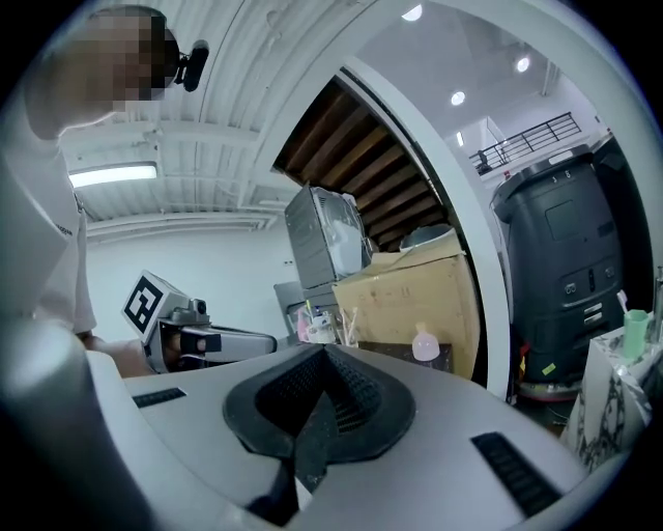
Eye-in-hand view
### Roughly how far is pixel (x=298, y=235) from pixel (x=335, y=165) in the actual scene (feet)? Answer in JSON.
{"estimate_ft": 3.7}

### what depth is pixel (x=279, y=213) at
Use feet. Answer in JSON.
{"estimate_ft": 8.7}

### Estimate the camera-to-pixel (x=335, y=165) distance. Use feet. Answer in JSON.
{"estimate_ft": 5.8}

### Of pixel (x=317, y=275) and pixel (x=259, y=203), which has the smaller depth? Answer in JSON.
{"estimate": "pixel (x=317, y=275)"}

